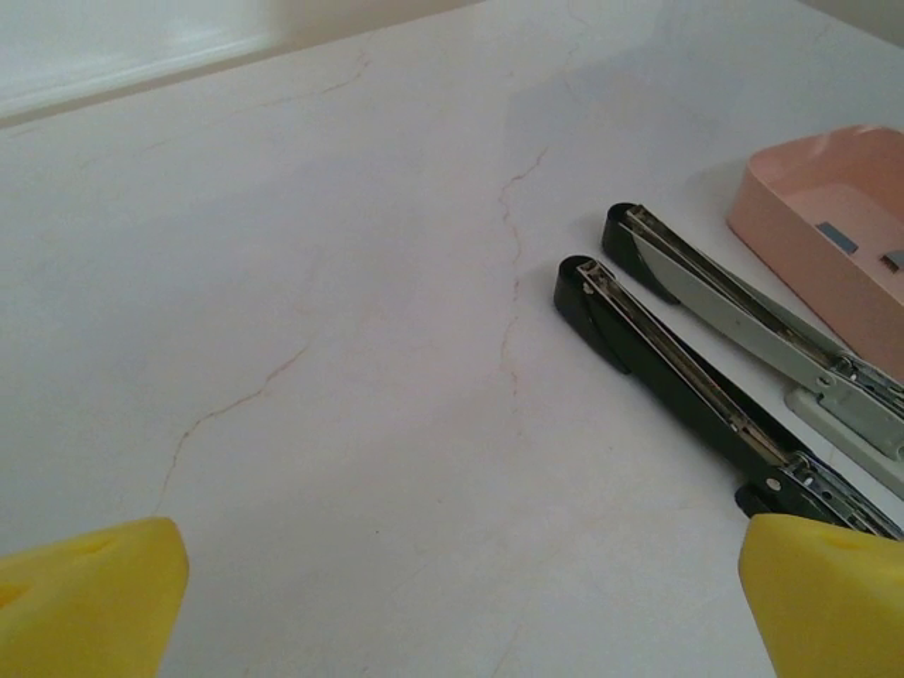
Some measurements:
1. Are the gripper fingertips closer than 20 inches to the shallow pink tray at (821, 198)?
Yes.
